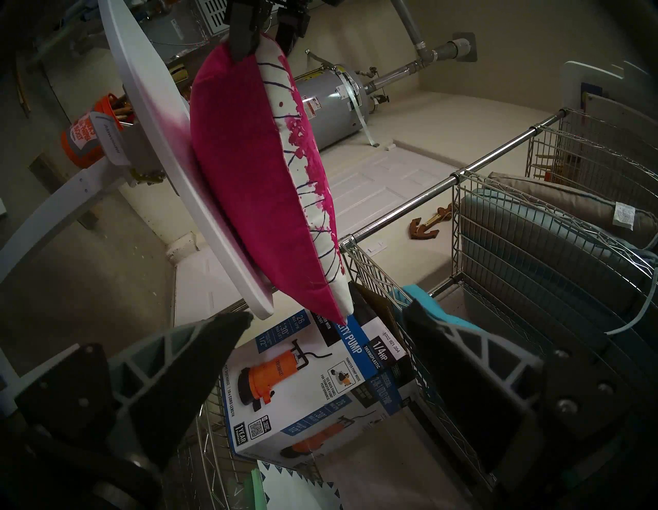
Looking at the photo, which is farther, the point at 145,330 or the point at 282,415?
the point at 145,330

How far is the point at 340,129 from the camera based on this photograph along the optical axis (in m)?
2.158

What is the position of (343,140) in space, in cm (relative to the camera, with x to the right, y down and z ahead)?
(17.3, -104.3, 235.1)

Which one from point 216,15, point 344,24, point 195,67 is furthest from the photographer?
point 344,24

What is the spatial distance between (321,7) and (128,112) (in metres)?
1.954

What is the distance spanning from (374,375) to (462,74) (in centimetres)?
296.9

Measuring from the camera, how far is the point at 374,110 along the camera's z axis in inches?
97.99

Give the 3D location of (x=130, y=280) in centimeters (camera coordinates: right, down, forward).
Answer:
(-100.6, 16.5, 117.6)

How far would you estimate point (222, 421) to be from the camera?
408 mm

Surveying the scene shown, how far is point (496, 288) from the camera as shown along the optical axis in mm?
723

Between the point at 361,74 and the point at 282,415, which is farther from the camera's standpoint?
the point at 361,74

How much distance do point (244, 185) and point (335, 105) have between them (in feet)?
6.591

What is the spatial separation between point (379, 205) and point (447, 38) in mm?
2070

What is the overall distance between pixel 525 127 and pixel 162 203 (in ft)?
8.985

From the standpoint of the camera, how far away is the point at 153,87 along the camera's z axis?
1.010 feet

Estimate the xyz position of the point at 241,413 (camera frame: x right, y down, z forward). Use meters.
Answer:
(-0.145, 0.284, 0.396)

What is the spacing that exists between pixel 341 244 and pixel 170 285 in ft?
4.788

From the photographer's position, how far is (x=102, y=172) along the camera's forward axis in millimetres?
331

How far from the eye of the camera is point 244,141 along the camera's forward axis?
28.4cm

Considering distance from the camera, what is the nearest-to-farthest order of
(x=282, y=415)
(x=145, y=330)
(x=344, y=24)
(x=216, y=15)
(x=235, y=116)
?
(x=235, y=116)
(x=282, y=415)
(x=145, y=330)
(x=216, y=15)
(x=344, y=24)

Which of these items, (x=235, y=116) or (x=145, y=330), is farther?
(x=145, y=330)

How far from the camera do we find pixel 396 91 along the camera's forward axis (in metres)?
2.678

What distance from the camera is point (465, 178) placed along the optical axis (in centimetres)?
60.9
